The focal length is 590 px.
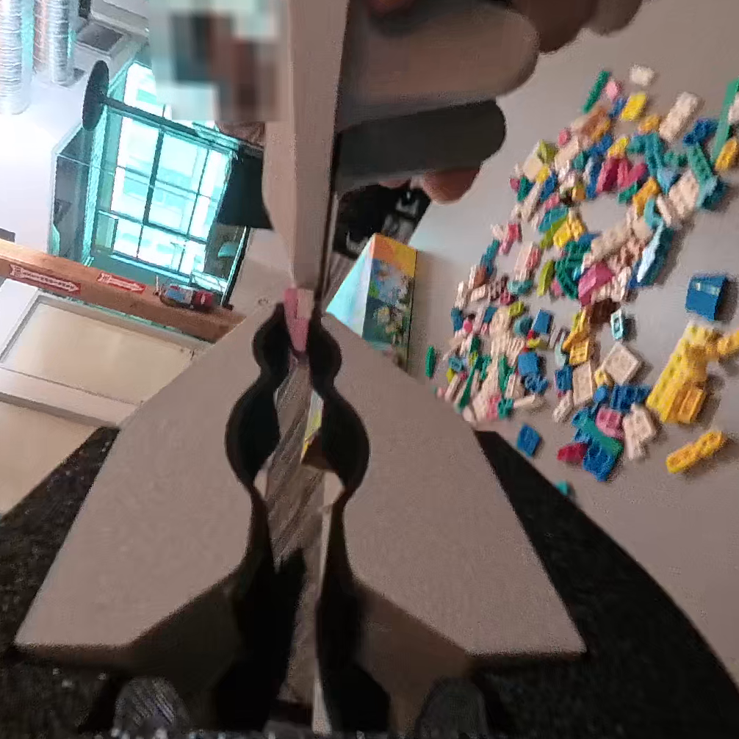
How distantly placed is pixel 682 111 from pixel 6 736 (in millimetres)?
440

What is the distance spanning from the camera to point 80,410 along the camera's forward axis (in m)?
4.459

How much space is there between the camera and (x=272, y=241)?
4852 mm

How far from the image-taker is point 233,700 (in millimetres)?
456

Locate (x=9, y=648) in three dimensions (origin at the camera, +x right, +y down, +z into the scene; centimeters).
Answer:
(-3.9, 3.0, 5.9)

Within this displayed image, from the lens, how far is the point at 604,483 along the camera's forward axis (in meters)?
0.355

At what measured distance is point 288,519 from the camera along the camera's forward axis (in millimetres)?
3767

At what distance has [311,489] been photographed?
346.7cm

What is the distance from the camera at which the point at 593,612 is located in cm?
7.2

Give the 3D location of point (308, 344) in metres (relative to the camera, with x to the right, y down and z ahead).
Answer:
(-0.014, -0.005, 0.124)

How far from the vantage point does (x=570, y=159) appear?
48.7 cm

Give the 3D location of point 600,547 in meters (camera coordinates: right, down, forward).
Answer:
(0.029, 0.023, 0.081)

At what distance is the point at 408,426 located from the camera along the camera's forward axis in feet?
0.321
